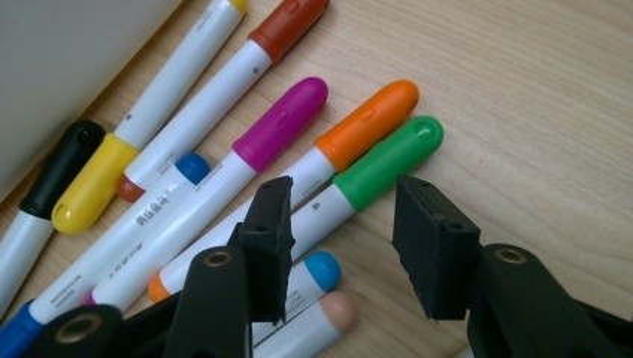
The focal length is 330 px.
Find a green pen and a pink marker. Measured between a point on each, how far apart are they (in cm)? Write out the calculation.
Green pen: at (394, 157), depth ~ 12.3 cm
Pink marker: at (291, 114), depth ~ 13.3 cm
Offset across the image ~ 4.4 cm
Depth offset = 13.3 - 12.3 = 1.0 cm
Distance = sqrt(offset across the image**2 + depth offset**2) = sqrt(4.4**2 + 1.0**2) = 4.5 cm
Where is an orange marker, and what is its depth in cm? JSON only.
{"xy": [376, 118], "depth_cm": 12.8}
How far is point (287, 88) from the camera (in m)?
0.151
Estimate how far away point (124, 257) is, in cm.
13.0
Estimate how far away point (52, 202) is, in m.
0.142
